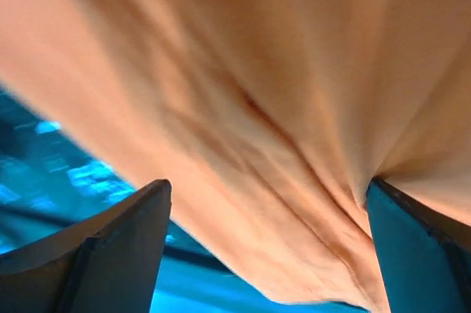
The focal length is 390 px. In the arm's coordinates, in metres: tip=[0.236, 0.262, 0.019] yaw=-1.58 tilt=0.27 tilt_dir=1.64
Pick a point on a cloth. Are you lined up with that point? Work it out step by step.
Cloth: pixel (266, 53)
Where the gripper would land: (272, 174)
Offset right in the image: about -0.003 m
Offset up in the image: about 0.056 m
Image right, in the arm's axes = (cos(yaw), sin(yaw)) = (cos(-1.58), sin(-1.58)) = (-0.009, -1.000)
Image up, in the arm's axes = (-sin(yaw), cos(yaw)) = (1.000, -0.009)
Move = offset right * image right + offset up * image up = -0.003 * (-0.009, -1.000) + 0.056 * (1.000, -0.009) = (0.056, 0.002) m
Goal = tip + move = (0.236, 0.262) + (0.056, 0.002) = (0.292, 0.264) m
Distance to move = sqrt(0.056^2 + 0.002^2) = 0.056 m
Lined up (within 0.02 m)? 0.056 >= 0.02, so no
